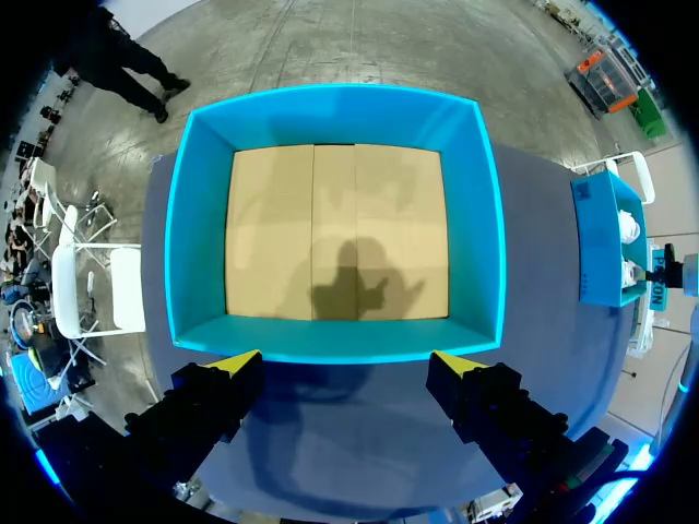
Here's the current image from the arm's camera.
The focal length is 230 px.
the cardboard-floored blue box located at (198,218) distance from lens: 25.9 cm
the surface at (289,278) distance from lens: 33.9 cm
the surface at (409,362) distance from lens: 34.4 cm
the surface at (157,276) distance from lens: 34.1 cm
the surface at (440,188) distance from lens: 33.9 cm
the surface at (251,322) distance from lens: 30.8 cm
